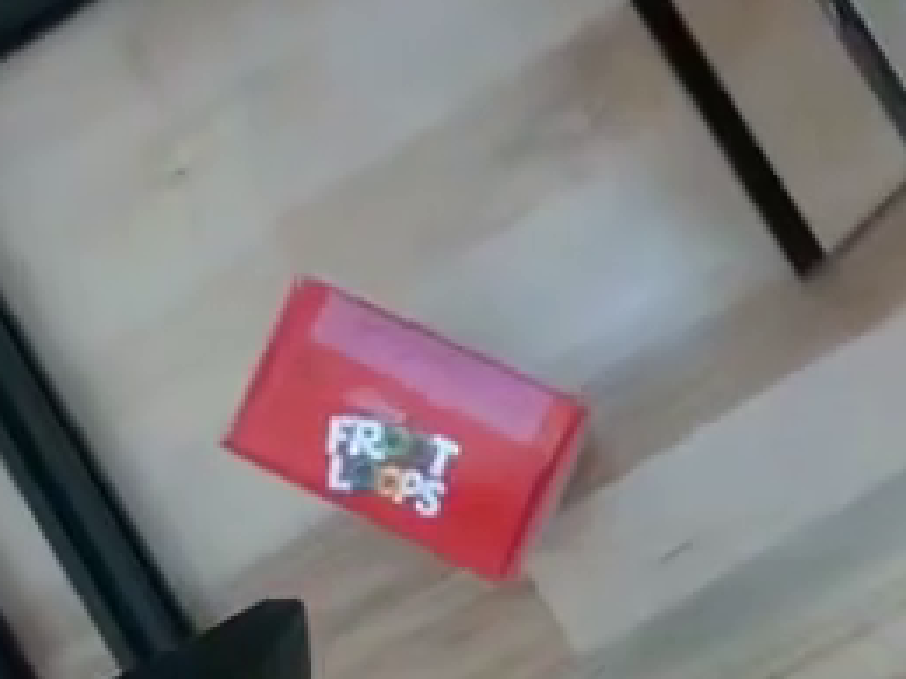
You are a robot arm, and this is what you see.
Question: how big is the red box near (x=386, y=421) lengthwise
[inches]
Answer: around 2.8 inches

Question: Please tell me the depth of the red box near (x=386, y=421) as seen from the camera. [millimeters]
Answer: around 244 millimeters

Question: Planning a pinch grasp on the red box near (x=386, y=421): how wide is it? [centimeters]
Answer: around 4.1 centimeters

